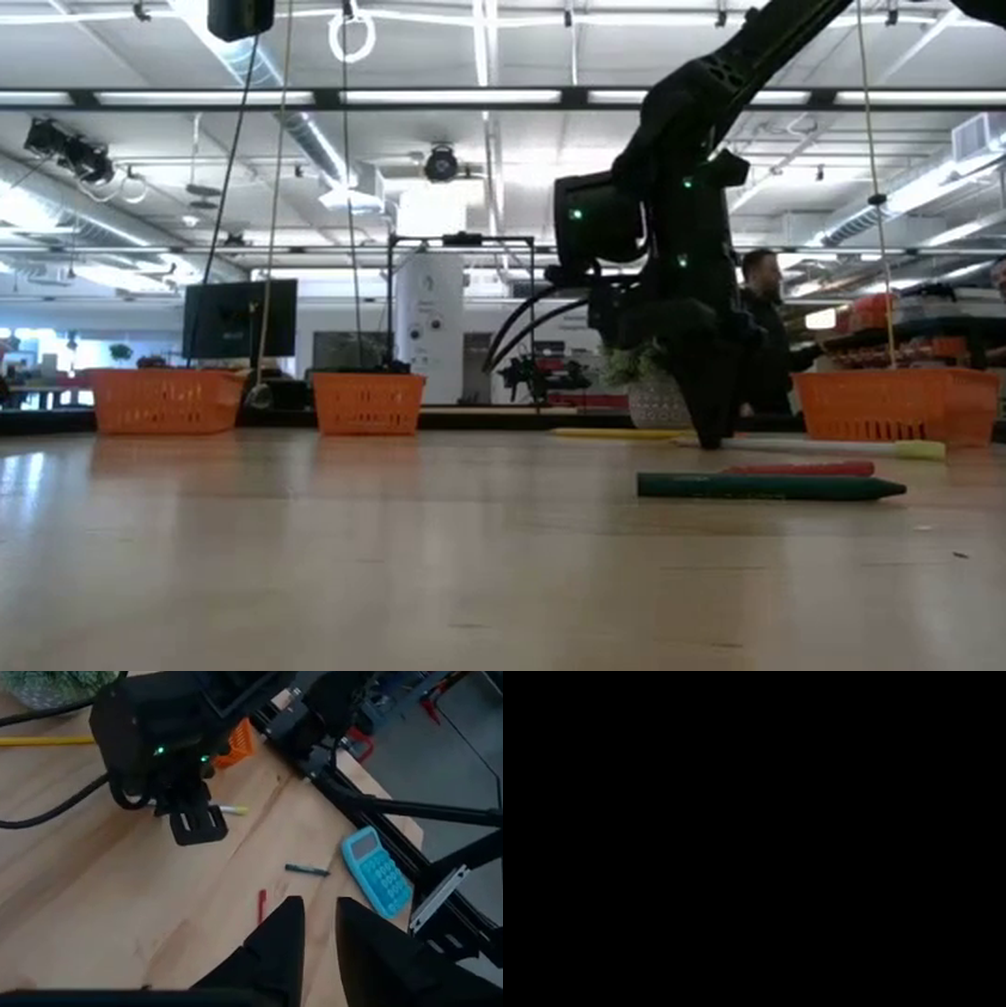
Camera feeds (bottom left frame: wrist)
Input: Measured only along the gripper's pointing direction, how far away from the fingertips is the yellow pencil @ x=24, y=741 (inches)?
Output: I'd say 12.9 inches.
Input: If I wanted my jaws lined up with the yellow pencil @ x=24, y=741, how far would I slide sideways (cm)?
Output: Something like 29.4 centimetres to the left.
